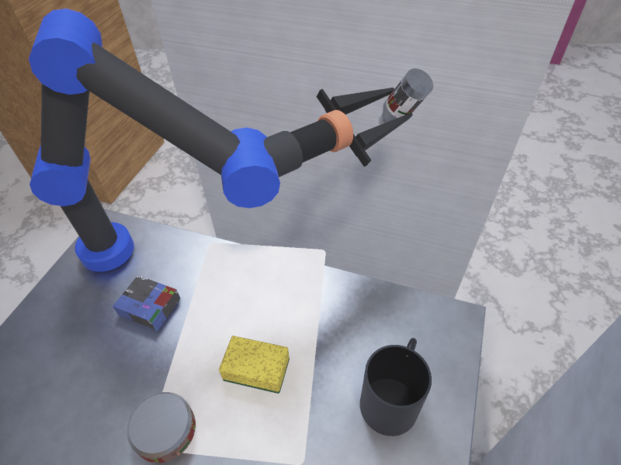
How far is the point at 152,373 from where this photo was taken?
688mm

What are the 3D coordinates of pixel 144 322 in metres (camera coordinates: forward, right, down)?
(0.731, -0.266, 0.145)

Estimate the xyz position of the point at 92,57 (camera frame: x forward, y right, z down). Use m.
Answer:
(0.544, -0.260, -0.209)

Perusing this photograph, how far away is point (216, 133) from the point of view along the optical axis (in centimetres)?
57.0

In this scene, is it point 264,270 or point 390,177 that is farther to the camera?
point 390,177

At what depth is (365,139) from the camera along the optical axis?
0.662 meters

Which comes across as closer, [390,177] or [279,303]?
[279,303]

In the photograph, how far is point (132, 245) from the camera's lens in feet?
2.748

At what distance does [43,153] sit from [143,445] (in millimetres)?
423

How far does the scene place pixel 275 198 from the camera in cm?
125.7

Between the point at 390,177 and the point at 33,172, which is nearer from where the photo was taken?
the point at 33,172

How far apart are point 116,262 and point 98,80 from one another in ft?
1.182

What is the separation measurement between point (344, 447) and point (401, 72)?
2.166 ft

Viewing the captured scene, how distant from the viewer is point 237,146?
22.60 inches

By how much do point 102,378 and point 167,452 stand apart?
0.176 metres

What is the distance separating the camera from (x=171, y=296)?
2.441 ft

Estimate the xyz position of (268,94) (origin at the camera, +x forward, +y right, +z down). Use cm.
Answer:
(100.8, -9.2, -30.5)

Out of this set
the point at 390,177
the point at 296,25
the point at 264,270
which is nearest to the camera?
the point at 264,270

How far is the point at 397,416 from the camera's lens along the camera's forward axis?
22.19 inches

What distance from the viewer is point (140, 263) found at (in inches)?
32.50

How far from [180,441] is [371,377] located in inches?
10.58

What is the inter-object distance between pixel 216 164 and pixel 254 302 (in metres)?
0.279

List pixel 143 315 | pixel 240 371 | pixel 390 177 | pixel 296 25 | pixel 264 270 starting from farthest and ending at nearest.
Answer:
1. pixel 390 177
2. pixel 296 25
3. pixel 264 270
4. pixel 143 315
5. pixel 240 371
